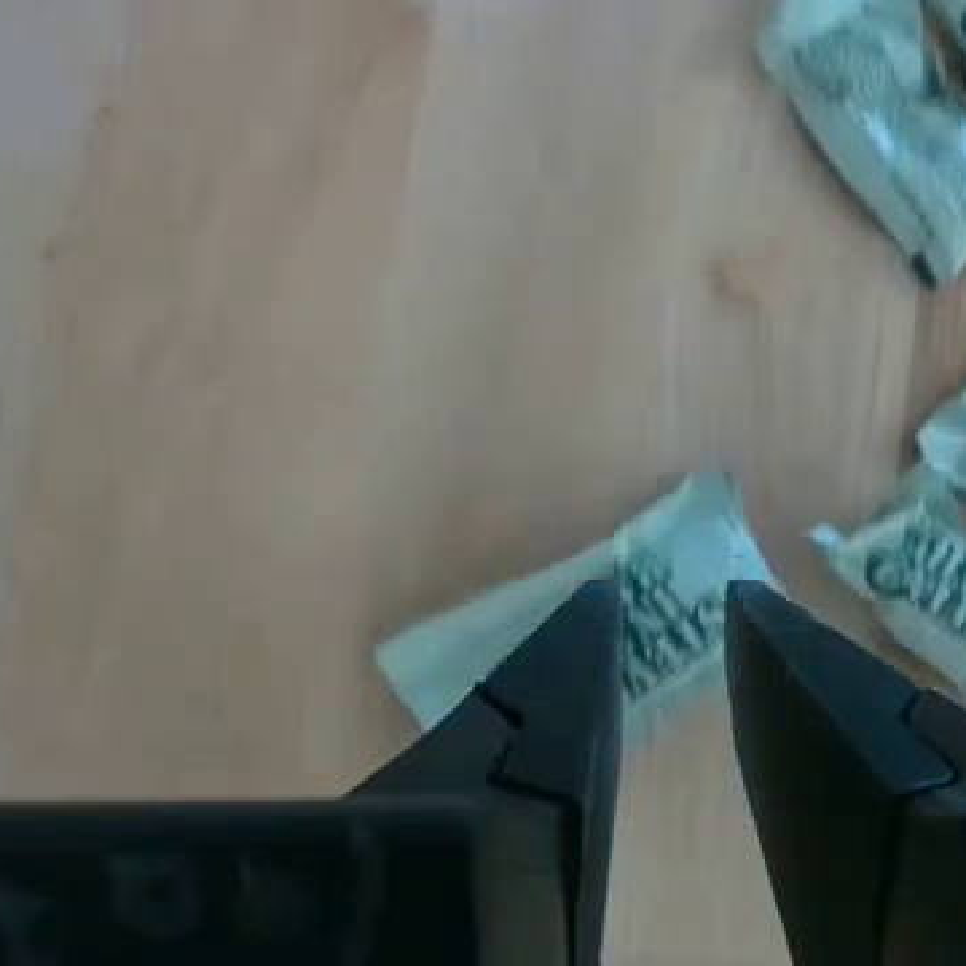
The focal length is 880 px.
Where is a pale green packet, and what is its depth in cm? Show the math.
Pixel: (916, 156)
Edge pixels: (833, 163), (949, 84)
Size in the image = √((949 - 833)² + (163 - 84)²) = 140 px
True size ≈ 2.4 cm
Distance = focal length · true size / size in the image = 880 · 2.4 / 140 = 15.1 cm
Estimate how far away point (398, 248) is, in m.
0.136
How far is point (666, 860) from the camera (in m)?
0.136
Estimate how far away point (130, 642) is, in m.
0.126
